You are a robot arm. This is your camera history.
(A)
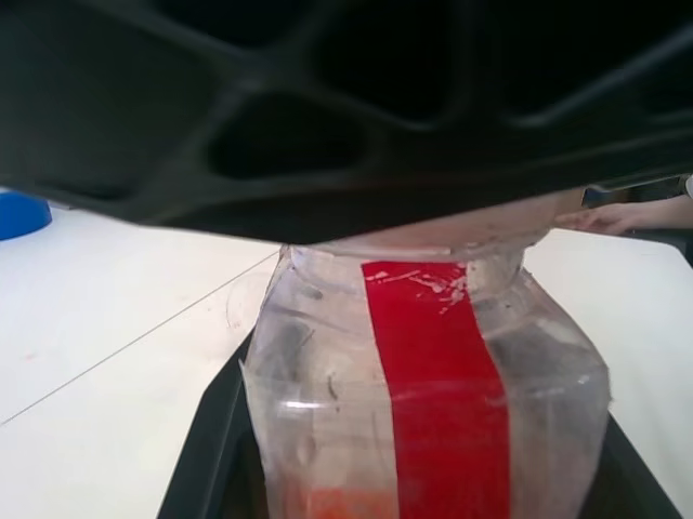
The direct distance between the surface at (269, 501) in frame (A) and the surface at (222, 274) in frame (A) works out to 35 cm.
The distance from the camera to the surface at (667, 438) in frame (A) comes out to 23 cm.
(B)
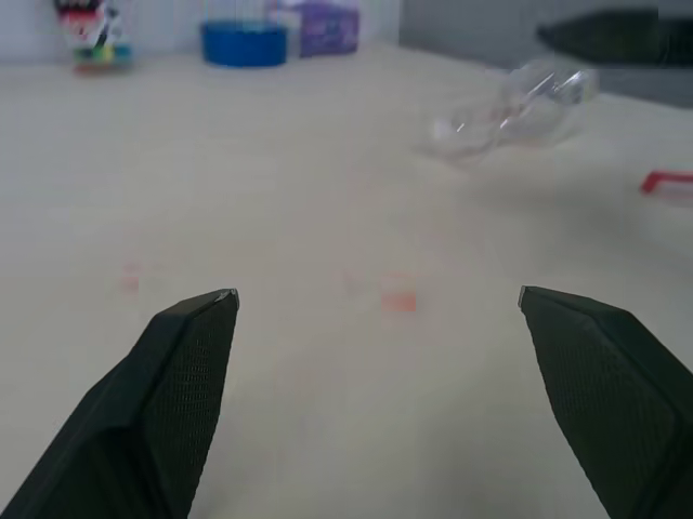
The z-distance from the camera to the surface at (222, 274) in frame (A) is 39 cm.
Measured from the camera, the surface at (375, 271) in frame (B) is 21 cm away.
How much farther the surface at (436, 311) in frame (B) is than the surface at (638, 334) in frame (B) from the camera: 12 cm.
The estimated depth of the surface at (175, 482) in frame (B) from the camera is 7 cm.
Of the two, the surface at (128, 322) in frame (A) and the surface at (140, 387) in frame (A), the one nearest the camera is the surface at (140, 387) in frame (A).
